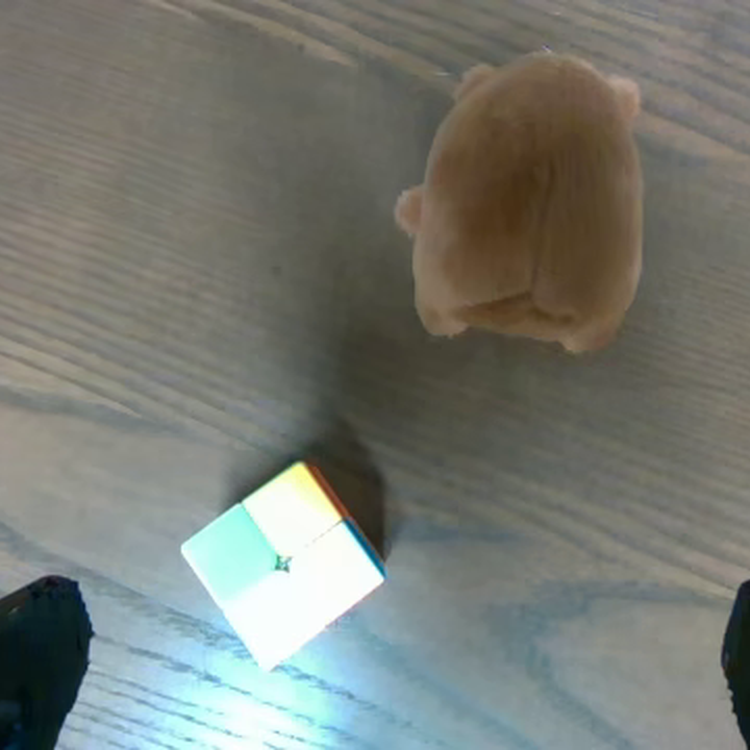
If a detector's box for the plush landed squarely on the small multicoloured cube seen at <282, 559>, is the box displaced to the right or left of where it belongs?
[a] left [b] right
a
When listing objects in order starting from the image's right edge, does the plush come before or after the gripper?
[a] before [b] after
a
If rows were numbered upward starting from the bottom edge, which of the plush or the small multicoloured cube seen at <282, 559> would be in a higher-numbered row?
[a] the plush [b] the small multicoloured cube
a
